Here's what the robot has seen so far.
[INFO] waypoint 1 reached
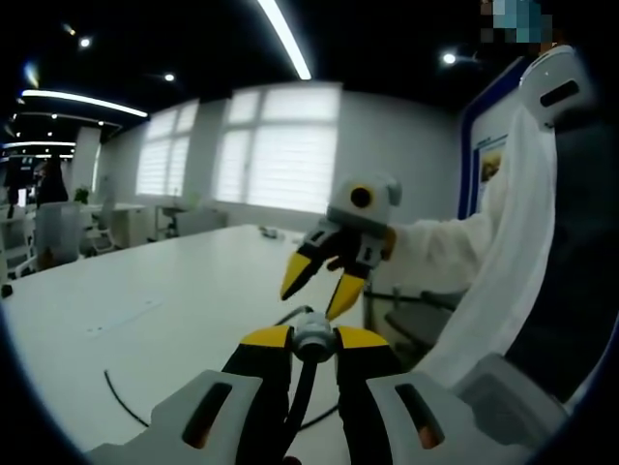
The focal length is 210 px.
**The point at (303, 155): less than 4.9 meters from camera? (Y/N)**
Y

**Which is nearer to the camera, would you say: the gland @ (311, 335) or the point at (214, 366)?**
the gland @ (311, 335)

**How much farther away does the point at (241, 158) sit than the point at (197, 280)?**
around 1.88 meters

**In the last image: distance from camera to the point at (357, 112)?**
around 2.17 meters

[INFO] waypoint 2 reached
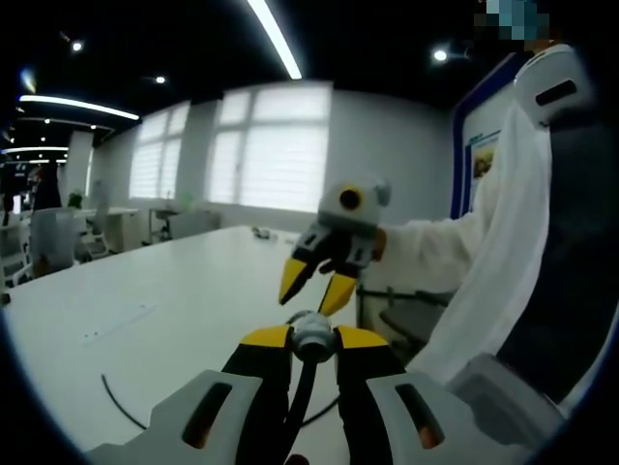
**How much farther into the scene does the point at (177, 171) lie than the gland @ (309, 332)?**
around 2.60 meters

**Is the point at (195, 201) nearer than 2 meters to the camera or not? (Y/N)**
N

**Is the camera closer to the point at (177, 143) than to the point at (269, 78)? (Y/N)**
N

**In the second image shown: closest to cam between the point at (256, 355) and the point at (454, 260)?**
the point at (256, 355)

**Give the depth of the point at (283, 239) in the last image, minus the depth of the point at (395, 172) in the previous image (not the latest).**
-0.54 meters

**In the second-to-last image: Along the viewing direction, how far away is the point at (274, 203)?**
around 2.55 meters

